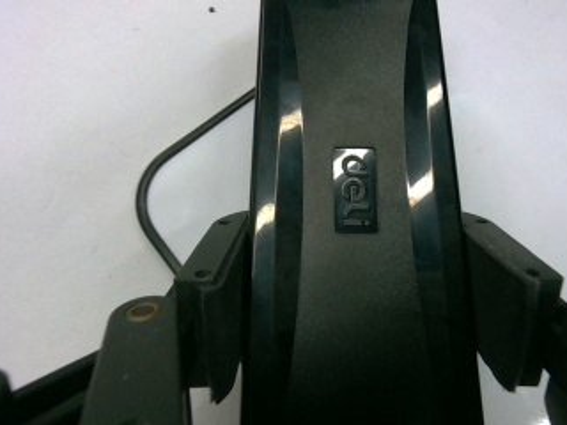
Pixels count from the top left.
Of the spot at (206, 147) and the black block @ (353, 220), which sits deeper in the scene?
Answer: the spot at (206, 147)
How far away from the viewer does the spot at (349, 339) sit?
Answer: 7.5cm
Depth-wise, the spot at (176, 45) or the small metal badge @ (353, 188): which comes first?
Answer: the small metal badge @ (353, 188)
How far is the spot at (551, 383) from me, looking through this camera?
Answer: 5.9cm
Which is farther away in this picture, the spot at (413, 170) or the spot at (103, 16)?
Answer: the spot at (103, 16)
